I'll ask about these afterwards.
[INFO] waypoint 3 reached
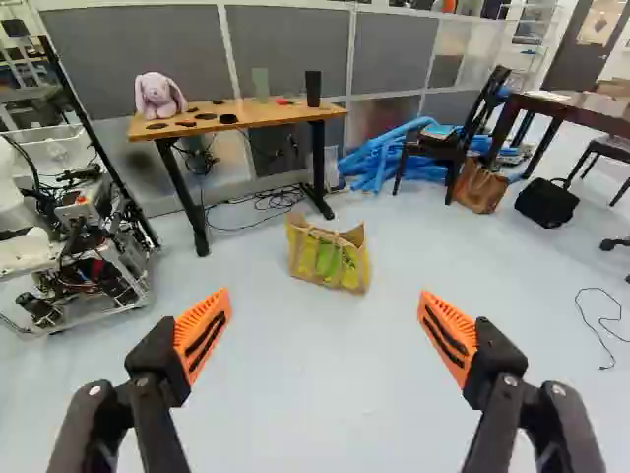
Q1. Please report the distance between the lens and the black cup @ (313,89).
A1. 129cm from the camera.

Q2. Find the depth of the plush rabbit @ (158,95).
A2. 108cm or so.

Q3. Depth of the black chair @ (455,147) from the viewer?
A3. Maybe 166cm.

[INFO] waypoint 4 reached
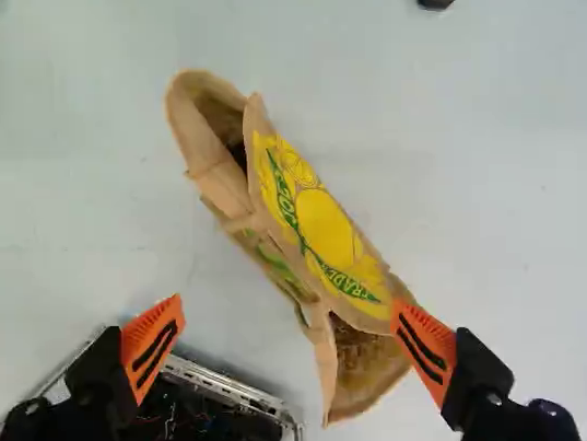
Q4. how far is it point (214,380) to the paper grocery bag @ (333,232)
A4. Best guess: 47cm.

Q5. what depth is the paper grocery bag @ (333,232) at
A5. The paper grocery bag @ (333,232) sits about 52cm away.

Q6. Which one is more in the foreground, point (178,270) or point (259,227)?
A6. Point (259,227) is closest.

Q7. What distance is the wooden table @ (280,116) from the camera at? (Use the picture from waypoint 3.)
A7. Roughly 120cm from the viewpoint.

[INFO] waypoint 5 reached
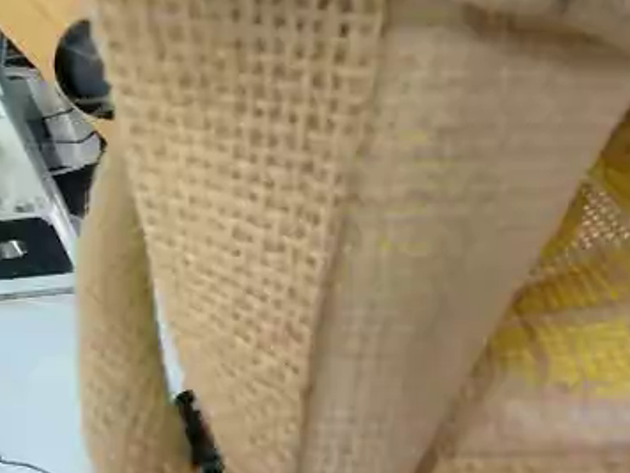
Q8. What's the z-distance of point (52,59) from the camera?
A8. Its depth is about 38cm.

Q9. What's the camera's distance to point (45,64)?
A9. Around 39cm.

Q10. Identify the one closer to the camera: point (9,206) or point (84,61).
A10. The closer one is point (84,61).

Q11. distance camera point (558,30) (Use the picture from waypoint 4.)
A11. I'd say 57cm.

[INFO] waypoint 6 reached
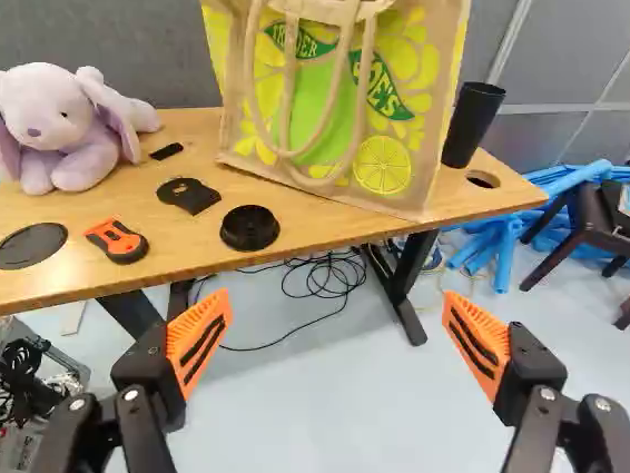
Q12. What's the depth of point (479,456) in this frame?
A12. Roughly 76cm from the viewpoint.

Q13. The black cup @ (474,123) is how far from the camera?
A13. Maybe 55cm.

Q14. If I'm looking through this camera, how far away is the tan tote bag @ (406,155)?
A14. Somewhere near 42cm.

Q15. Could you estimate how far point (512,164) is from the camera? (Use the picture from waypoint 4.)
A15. Roughly 61cm.

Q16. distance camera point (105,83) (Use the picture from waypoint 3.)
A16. That's 129cm.

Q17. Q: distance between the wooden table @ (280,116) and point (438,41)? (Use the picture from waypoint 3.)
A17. Roughly 186cm in a straight line.

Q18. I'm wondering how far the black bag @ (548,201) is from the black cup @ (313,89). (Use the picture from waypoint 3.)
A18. That's roughly 171cm.

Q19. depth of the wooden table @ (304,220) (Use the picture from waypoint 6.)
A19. 46cm from the camera.

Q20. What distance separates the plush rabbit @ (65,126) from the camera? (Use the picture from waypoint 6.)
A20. Depth: 44cm.

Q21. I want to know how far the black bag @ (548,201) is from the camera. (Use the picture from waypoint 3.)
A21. Depth: 159cm.

